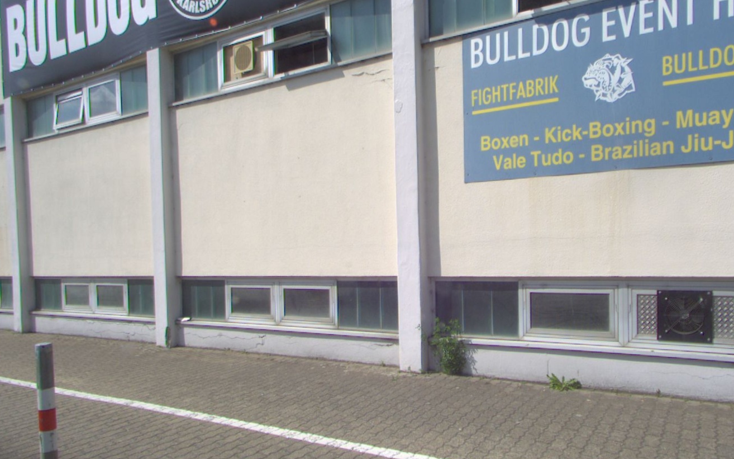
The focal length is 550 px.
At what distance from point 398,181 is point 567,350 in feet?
7.96

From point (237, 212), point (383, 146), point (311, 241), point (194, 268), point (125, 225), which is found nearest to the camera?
point (383, 146)

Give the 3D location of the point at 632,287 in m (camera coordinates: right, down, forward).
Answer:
(2.43, 0.50, 4.83)

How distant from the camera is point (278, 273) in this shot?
7.25 meters

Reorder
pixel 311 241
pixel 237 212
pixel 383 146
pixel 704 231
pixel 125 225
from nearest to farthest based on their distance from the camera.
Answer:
pixel 704 231
pixel 383 146
pixel 311 241
pixel 237 212
pixel 125 225

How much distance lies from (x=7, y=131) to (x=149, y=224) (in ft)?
14.0

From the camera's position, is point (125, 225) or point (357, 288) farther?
point (125, 225)

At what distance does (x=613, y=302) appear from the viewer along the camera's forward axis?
491cm

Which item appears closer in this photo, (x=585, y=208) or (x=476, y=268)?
(x=585, y=208)

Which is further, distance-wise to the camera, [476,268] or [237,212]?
[237,212]

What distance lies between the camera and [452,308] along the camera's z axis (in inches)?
230

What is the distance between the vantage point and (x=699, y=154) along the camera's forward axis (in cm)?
447

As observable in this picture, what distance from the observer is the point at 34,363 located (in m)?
7.51

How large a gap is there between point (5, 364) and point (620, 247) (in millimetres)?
7739

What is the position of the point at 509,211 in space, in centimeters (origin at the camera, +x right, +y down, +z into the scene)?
(144, -17, 544)

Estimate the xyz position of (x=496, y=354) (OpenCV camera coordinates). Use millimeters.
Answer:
(1328, 1225, 5461)

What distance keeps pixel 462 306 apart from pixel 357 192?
1.86 m

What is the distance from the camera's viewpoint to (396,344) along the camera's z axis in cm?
615

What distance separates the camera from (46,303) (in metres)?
10.7

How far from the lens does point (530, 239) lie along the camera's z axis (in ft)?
17.5

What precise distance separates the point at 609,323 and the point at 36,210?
1025 cm

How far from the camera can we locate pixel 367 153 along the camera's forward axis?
6466 millimetres

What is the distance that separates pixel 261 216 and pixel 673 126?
4980mm
